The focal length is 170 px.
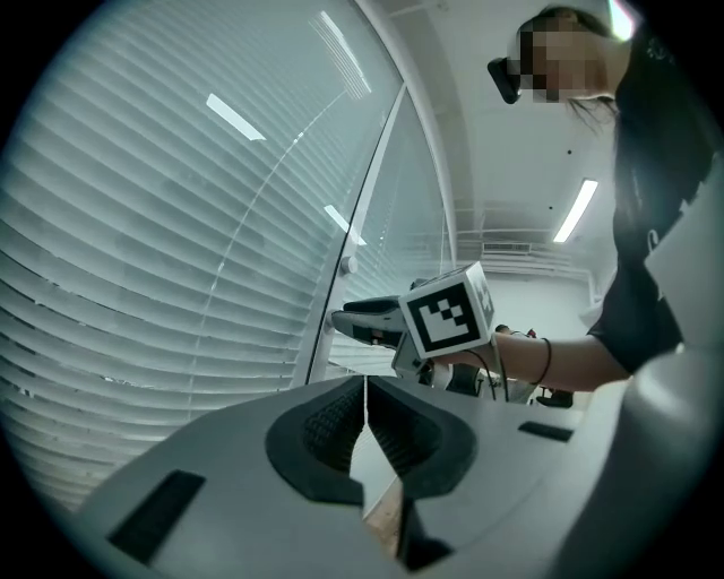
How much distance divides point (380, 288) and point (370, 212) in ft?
0.688

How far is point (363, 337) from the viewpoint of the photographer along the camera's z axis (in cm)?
21.5

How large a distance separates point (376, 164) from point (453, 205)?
278.3 centimetres

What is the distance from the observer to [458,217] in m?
2.847

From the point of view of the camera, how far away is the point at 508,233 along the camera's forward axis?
8.672ft

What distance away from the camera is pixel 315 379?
26.7 centimetres

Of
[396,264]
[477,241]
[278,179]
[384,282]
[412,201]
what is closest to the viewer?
[278,179]

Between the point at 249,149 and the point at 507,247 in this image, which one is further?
the point at 507,247

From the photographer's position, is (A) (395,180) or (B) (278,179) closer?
(B) (278,179)

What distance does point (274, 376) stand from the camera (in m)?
0.220

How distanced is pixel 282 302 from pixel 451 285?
21.6 cm

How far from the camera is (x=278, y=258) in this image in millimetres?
223

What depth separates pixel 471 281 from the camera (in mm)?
126

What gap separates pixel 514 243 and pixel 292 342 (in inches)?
146.45

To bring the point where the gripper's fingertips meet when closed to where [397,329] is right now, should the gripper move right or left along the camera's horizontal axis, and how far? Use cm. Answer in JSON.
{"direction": "right", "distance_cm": 3.1}

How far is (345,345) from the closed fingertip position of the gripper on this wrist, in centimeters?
24.8

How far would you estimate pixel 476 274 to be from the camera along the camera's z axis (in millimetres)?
143

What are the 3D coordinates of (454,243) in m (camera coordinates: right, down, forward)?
(1.509, -0.752, 2.594)

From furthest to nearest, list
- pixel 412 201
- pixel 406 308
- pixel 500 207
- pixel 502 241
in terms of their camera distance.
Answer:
pixel 502 241 > pixel 500 207 > pixel 412 201 > pixel 406 308

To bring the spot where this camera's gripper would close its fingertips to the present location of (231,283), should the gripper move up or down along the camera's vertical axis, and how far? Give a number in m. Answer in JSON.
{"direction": "up", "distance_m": 0.060}

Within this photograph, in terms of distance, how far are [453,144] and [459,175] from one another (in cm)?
52.6

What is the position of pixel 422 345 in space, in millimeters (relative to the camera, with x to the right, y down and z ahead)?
(55, 53, 151)

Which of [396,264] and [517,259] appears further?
[517,259]

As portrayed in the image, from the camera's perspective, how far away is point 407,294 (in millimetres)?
150

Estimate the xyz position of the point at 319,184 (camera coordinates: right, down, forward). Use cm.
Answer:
(-7.8, -18.6, 27.2)

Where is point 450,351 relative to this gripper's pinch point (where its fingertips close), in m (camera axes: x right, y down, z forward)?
(0.071, 0.003, 0.029)

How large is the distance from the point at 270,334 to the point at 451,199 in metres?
3.102
